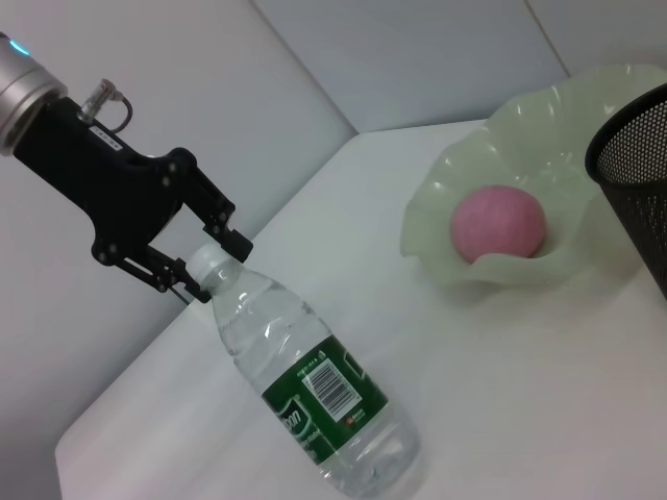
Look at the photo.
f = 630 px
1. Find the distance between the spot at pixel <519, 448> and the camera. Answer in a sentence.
That's 34.6 centimetres.
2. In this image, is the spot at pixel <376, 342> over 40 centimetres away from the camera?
Yes
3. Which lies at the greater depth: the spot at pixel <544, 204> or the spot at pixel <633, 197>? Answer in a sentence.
The spot at pixel <544, 204> lies farther out.
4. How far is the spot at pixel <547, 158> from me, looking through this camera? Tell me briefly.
Estimated at 51.7 centimetres.
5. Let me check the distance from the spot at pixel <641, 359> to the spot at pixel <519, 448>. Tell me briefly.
8.0 centimetres or so.
